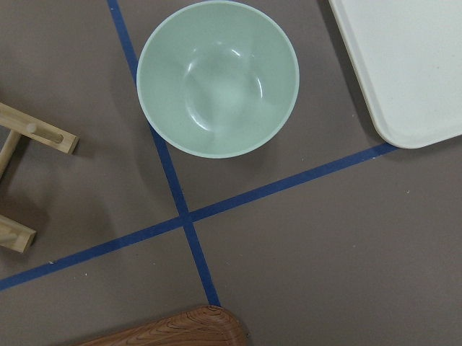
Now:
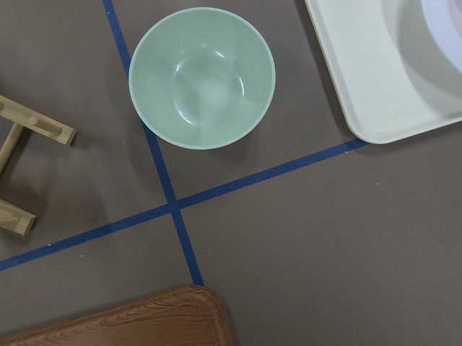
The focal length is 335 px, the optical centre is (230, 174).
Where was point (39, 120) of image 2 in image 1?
[38, 127]
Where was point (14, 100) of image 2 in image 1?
[11, 105]
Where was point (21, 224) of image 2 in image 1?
[20, 241]
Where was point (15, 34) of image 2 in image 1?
[11, 34]
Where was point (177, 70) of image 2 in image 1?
[188, 70]
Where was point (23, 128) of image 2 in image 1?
[21, 136]
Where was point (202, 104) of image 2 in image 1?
[216, 107]
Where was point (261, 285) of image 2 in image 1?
[283, 305]
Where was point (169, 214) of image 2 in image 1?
[181, 228]
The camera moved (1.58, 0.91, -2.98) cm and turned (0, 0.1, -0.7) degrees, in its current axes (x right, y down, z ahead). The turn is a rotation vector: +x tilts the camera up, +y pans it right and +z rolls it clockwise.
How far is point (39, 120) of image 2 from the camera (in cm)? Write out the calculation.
In image 1: (38, 127)
Lens distortion: small
Without the rotation = (38, 127) rotated by (0, -0.1, 0.7) degrees = (38, 125)
Parallax in y = 125 - 120 = 5 px, too small to triangulate
Depth ≈ 32.8 cm
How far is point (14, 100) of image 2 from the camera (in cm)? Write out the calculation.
In image 1: (11, 105)
Lens distortion: small
Without the rotation = (11, 105) rotated by (0, -0.1, 0.7) degrees = (11, 102)
Parallax in x = 11 - 14 = -3 px, too small to triangulate
Depth ≈ 36.6 cm
